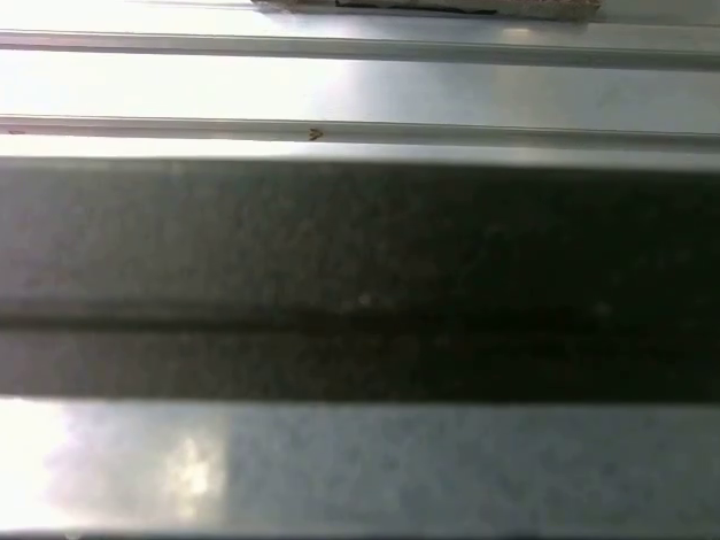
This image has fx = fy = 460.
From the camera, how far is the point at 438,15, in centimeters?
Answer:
21.1
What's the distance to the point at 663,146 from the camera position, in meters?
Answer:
0.206
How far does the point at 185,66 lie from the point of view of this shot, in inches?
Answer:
8.1
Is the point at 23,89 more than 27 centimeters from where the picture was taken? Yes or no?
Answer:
no
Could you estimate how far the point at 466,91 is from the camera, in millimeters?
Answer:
207
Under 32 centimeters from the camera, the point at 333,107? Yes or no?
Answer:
yes
